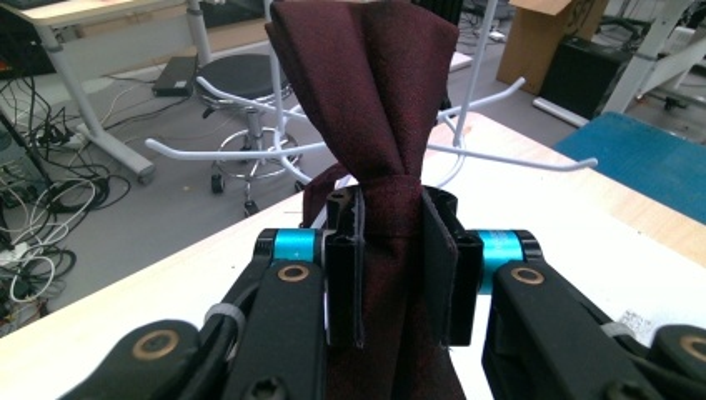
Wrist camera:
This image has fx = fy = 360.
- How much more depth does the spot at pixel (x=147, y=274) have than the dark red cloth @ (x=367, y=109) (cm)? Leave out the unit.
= 28.6
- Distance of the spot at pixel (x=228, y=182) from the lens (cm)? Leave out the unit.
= 144.8
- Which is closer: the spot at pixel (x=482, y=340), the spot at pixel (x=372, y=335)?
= spot at pixel (x=372, y=335)
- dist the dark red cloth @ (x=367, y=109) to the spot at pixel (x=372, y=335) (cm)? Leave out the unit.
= 5.9
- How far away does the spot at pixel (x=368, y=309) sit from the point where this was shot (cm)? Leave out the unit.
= 9.1
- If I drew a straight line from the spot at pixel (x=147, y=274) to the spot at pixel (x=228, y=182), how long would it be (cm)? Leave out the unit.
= 111.2
